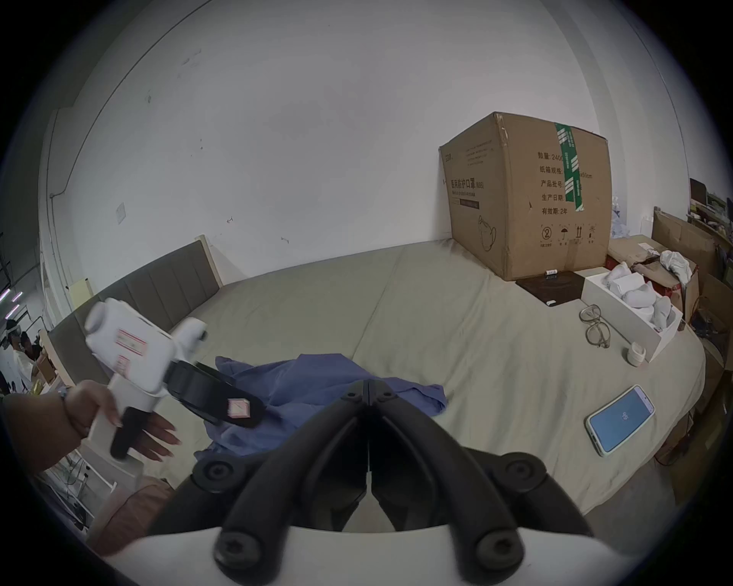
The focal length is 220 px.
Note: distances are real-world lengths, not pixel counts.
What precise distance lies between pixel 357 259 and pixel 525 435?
3.148ft

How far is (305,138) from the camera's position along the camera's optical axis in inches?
36.50

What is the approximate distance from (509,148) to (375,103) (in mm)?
795

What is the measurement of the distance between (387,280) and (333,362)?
0.443 metres

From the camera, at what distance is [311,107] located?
0.844 meters

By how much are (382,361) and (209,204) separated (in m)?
1.423

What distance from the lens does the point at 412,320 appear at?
1.662 ft

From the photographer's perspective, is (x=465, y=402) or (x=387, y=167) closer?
(x=465, y=402)

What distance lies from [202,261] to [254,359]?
108.5cm

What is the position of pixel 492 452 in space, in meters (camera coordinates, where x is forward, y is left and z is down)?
(0.197, -0.161, 0.204)

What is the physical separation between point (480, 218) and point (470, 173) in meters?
0.179

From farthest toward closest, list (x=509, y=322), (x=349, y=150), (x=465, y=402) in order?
(x=349, y=150) > (x=509, y=322) > (x=465, y=402)

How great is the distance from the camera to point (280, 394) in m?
0.309

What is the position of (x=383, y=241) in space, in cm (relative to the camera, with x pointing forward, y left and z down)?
(116.1, -9.5, -28.5)

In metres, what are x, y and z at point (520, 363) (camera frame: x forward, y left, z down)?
(0.308, -0.272, 0.124)

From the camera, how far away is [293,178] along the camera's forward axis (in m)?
1.027

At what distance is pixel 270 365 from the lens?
0.390 m

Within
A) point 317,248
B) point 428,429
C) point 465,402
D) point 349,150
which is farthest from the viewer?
point 317,248

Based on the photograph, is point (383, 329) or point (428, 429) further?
point (383, 329)

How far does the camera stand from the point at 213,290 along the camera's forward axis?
47.28 inches

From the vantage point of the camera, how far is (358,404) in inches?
3.31

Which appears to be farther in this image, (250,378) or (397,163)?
(397,163)

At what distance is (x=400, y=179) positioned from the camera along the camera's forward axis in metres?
1.012
